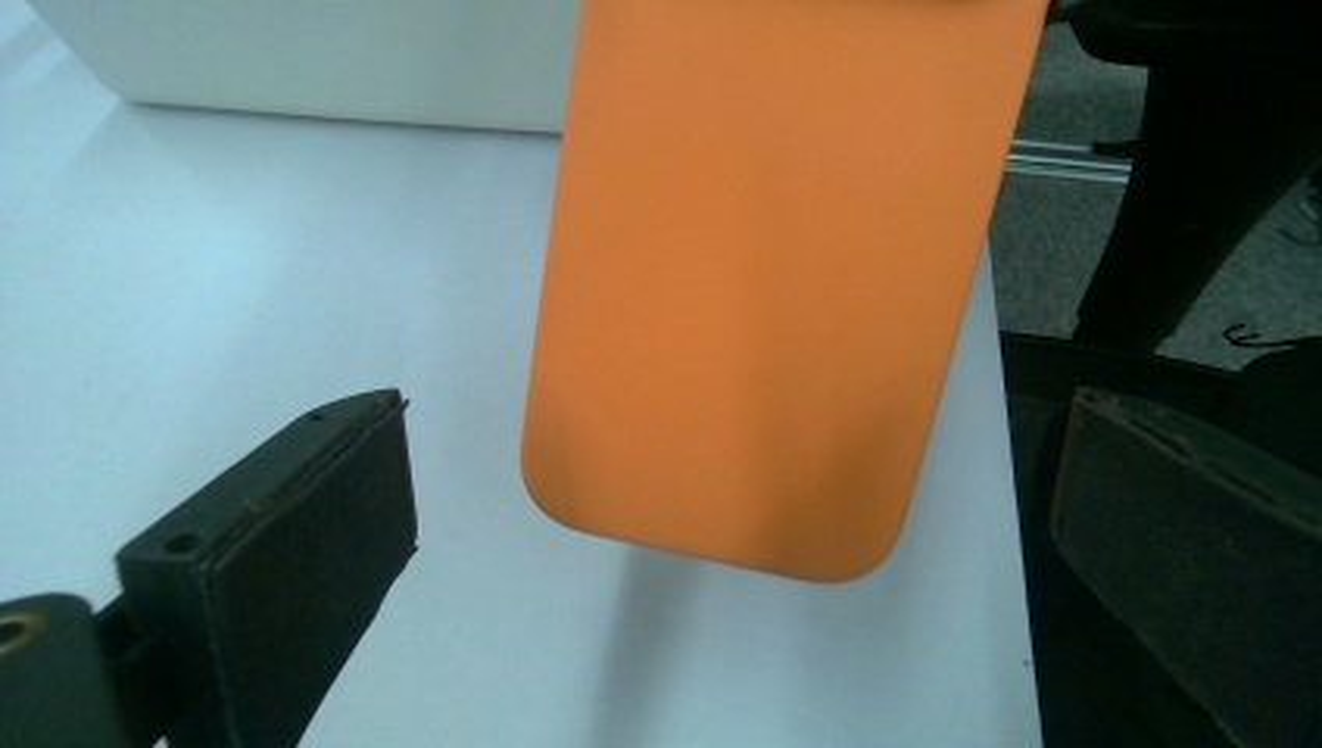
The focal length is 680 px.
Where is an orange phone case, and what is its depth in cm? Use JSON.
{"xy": [790, 126], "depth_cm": 11.2}
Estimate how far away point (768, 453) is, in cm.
12.5
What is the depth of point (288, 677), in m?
0.062
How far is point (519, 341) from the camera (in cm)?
23.0
